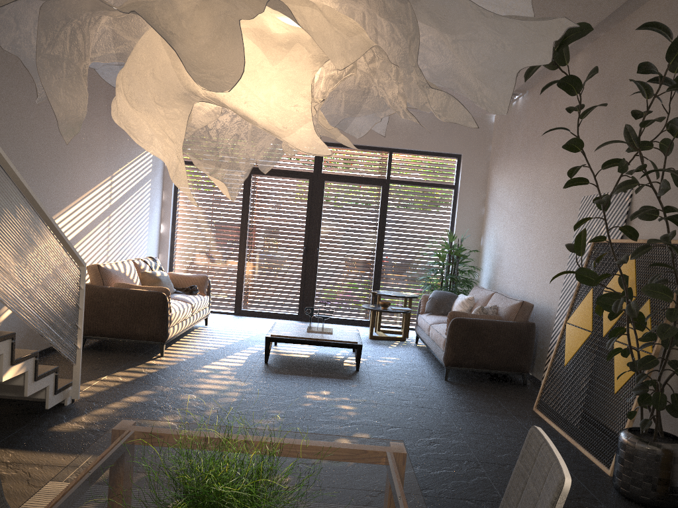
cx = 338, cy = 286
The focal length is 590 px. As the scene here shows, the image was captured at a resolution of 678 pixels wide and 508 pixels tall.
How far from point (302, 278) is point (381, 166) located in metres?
2.23

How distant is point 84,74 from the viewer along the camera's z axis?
102 cm

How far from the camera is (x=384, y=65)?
1.12 meters

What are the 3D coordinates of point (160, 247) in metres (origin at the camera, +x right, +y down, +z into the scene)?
(-2.86, -0.62, 9.40)

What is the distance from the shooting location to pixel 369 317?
963 cm

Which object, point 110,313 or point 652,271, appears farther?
point 110,313

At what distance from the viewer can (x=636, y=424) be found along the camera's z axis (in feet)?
14.4

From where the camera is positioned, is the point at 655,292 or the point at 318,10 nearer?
the point at 318,10

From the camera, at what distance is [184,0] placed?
84 cm

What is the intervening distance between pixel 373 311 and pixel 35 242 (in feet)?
17.8

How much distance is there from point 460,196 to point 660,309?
5421mm

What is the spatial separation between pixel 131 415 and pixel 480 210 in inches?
266

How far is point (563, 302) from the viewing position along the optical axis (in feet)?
18.6

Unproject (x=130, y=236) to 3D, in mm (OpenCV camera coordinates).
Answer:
(-2844, -680, 8006)

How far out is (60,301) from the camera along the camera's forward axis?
3965 millimetres

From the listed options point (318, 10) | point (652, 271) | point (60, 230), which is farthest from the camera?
point (652, 271)

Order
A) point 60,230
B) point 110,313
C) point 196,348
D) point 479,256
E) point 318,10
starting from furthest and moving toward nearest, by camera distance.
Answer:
1. point 479,256
2. point 196,348
3. point 110,313
4. point 60,230
5. point 318,10

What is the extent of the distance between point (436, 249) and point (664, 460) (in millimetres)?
6458

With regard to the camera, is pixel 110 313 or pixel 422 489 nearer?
pixel 422 489

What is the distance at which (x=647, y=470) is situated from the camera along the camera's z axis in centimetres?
341

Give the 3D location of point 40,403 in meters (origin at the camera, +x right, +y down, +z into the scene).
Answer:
(-2.21, 0.87, 4.34)

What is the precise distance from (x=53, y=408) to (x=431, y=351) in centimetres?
429

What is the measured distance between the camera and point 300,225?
9562 mm
